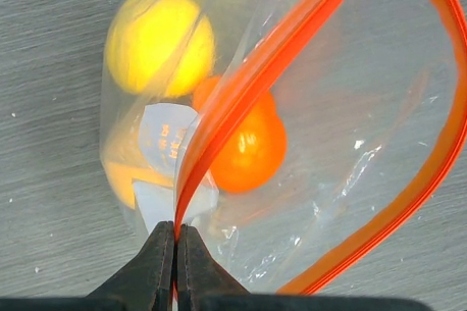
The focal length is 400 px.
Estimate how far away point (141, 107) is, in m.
0.303
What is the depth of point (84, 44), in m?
0.334
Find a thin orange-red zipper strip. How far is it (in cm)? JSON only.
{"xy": [445, 159], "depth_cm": 37.7}
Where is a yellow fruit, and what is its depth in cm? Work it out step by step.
Location: (156, 31)
Endpoints: (107, 39), (215, 50)
Size in pixels = √((215 - 107)² + (50 - 39)²) = 109 px
Physical size ≈ 7.9 cm
Distance from the camera = focal length × physical size / size in pixels = 400 × 7.9 / 109 = 29.0 cm
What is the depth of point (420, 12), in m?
0.359
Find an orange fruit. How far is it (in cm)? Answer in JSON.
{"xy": [252, 156], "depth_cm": 29.6}
